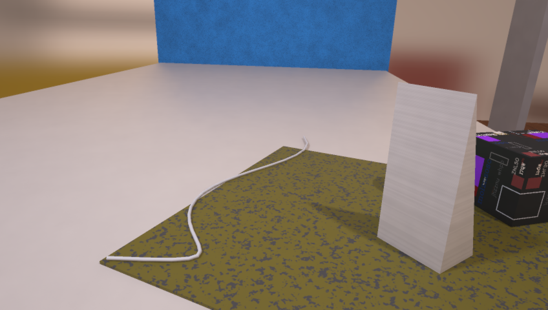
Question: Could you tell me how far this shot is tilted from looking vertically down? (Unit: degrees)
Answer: 71 deg

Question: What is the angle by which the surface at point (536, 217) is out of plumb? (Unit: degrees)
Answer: 0 deg

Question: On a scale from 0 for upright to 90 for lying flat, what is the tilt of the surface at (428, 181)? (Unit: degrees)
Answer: 0 deg

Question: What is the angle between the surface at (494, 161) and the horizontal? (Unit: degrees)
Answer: 90 deg

